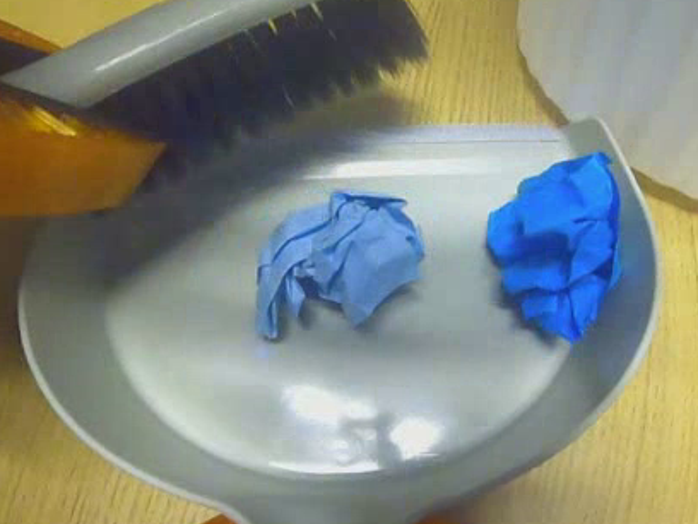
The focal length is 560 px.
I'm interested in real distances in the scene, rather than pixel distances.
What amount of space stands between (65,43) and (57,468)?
11.57 inches

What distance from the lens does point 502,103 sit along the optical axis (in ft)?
0.817

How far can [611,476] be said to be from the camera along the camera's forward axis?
0.534 feet

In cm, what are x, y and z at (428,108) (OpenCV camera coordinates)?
(3.8, -8.2, 24.8)

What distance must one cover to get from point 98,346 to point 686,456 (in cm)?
21.5

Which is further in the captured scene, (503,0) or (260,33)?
(503,0)

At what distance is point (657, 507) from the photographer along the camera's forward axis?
15.5cm

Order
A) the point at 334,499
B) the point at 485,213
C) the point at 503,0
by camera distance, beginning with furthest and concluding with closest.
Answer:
the point at 503,0
the point at 485,213
the point at 334,499

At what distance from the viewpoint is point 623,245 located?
15.7 centimetres

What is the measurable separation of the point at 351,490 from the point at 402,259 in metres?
0.081

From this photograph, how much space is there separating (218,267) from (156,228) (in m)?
0.030

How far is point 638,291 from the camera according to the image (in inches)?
5.70

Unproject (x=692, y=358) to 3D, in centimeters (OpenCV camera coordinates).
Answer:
(13.5, 4.2, 18.2)

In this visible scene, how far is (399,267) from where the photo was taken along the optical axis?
171 mm

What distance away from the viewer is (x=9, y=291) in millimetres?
213

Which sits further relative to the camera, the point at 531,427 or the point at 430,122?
the point at 430,122

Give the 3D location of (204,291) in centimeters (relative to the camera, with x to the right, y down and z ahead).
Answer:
(-5.1, 1.2, 18.7)

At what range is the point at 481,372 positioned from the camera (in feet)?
0.555

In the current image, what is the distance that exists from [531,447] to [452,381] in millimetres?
39

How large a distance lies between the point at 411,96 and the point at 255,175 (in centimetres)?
9.7

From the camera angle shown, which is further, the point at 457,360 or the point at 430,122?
the point at 430,122

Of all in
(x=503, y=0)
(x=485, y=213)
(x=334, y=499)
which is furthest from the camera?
(x=503, y=0)

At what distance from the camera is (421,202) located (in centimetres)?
19.9
